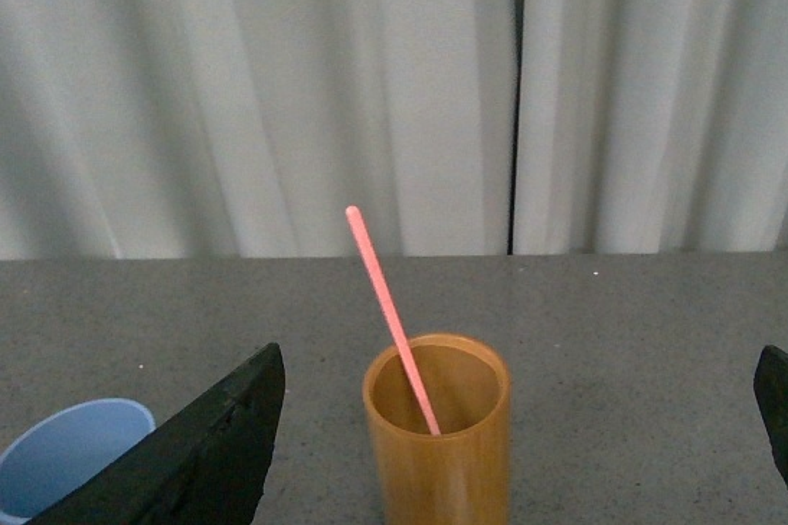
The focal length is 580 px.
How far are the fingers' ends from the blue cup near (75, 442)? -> 0.345 meters
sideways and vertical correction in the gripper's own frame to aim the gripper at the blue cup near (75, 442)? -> 0.235 meters to the left, 0.203 meters down
